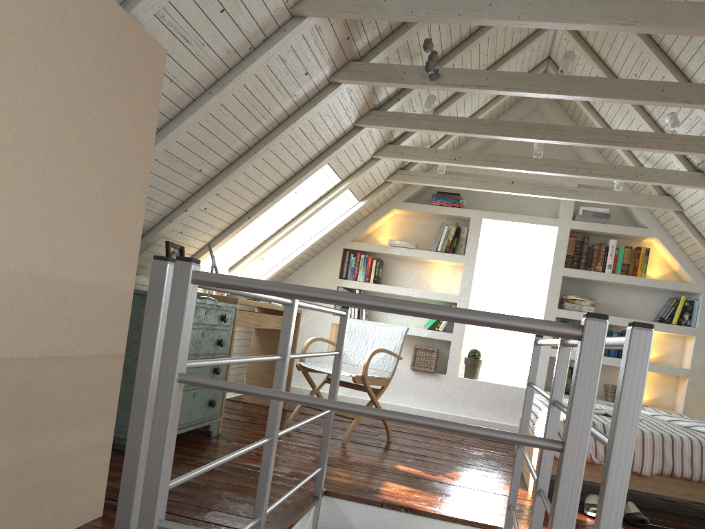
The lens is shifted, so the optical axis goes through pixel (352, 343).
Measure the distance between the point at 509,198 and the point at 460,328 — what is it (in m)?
1.20

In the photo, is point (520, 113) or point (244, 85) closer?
point (244, 85)

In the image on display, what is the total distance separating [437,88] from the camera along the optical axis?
109 inches

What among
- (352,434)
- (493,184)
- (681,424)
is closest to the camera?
(681,424)

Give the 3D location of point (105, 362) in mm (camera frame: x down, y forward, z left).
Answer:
(61, 1898, 774)

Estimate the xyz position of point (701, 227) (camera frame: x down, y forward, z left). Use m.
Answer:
(-0.79, 4.14, -2.38)

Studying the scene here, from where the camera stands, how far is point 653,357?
4.91m

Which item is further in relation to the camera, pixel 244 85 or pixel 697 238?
pixel 697 238

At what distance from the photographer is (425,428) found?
494cm

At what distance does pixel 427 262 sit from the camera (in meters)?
5.27

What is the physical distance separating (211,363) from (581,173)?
10.4 ft

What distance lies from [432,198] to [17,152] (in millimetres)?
4193

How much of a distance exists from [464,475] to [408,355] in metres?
1.98

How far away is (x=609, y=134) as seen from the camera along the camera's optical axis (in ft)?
10.4

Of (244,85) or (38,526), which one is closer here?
(38,526)

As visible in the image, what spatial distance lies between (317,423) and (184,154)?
7.45 feet

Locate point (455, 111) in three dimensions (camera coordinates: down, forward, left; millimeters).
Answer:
(-1621, 4246, -722)

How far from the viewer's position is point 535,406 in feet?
12.3

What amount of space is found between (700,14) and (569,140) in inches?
48.3

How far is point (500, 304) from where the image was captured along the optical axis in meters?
5.31

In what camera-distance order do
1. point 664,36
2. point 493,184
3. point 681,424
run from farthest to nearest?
point 493,184 → point 681,424 → point 664,36

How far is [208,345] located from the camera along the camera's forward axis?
317 centimetres

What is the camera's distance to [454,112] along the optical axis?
4.24m
